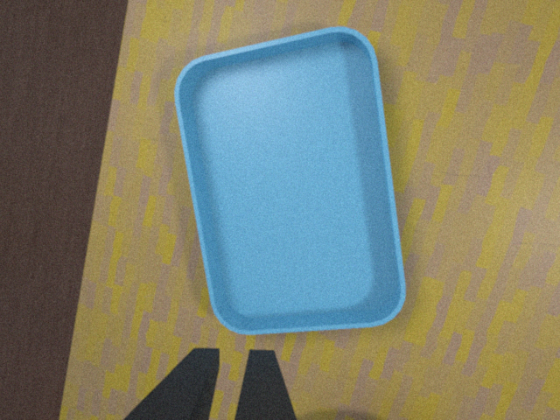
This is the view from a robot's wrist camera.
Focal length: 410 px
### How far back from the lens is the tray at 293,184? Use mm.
353

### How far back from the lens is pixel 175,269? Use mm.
390

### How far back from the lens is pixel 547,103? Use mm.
309

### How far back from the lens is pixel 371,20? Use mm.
326

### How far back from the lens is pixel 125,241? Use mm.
397

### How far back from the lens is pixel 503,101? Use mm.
315

